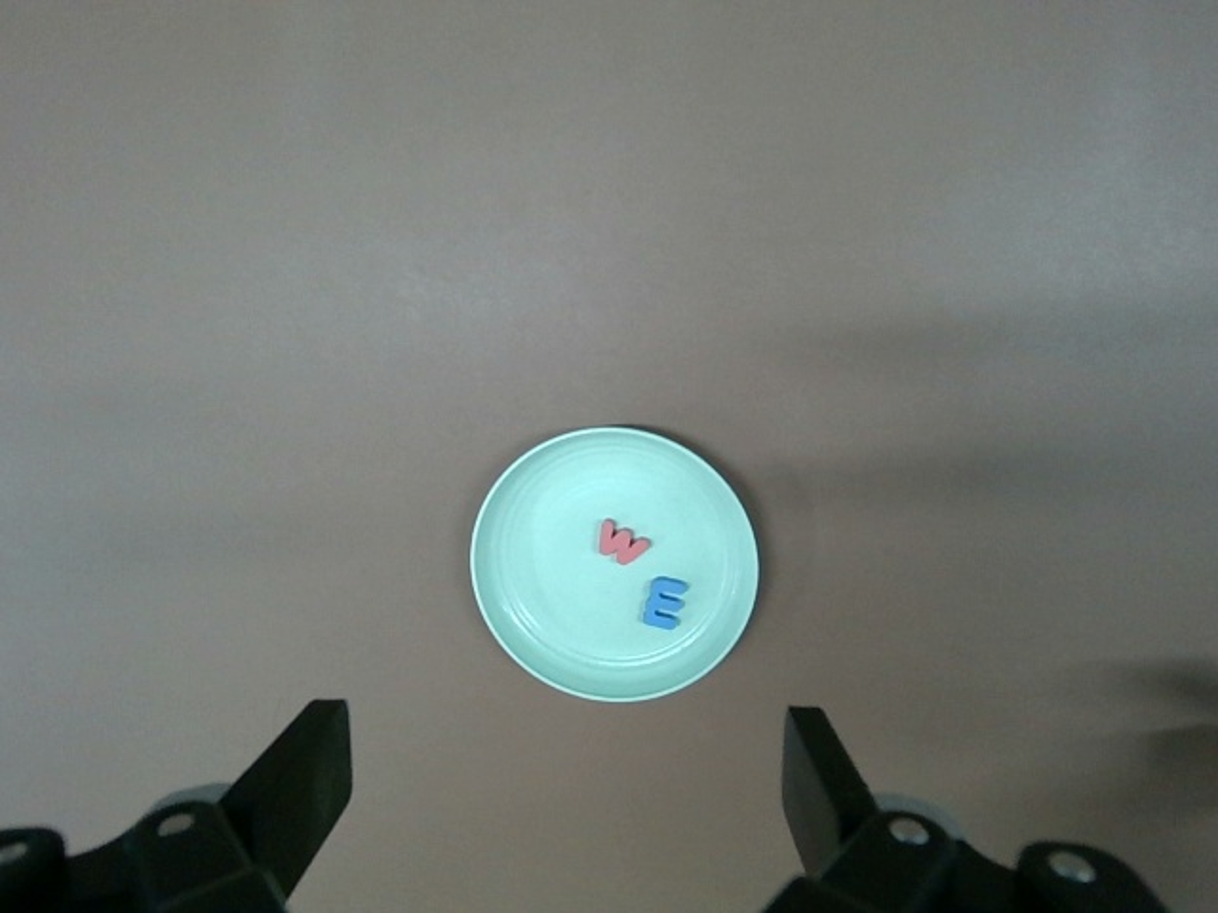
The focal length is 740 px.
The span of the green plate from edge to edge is 20.0 cm.
